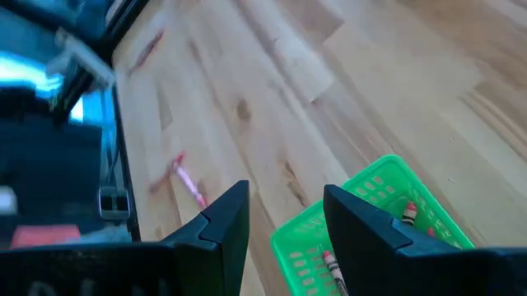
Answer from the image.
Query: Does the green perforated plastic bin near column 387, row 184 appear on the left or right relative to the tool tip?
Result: right
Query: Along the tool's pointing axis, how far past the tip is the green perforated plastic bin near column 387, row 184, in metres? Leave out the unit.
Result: 0.077
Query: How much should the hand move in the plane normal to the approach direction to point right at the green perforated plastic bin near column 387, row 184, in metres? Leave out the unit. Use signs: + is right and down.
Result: (0.075, 0.037)
